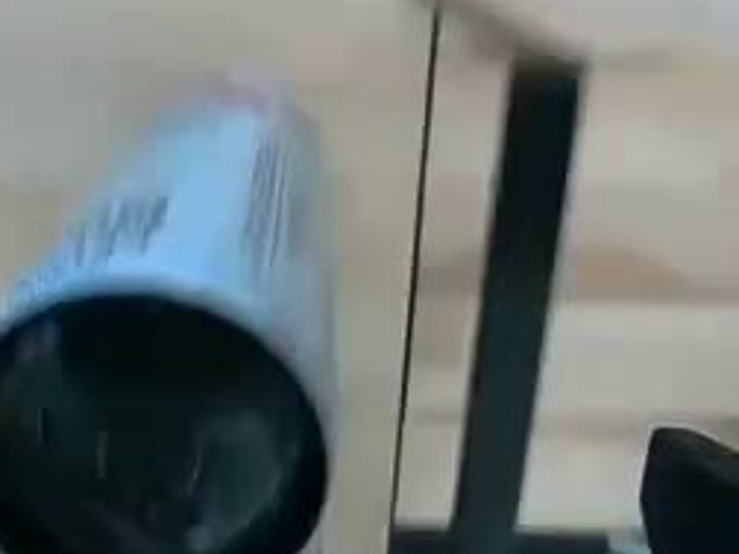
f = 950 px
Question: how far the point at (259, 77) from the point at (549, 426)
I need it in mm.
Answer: roughly 184 mm

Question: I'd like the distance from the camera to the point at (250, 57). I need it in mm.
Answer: roughly 269 mm

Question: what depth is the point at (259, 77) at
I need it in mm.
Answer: roughly 271 mm

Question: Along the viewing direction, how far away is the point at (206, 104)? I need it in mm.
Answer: roughly 258 mm

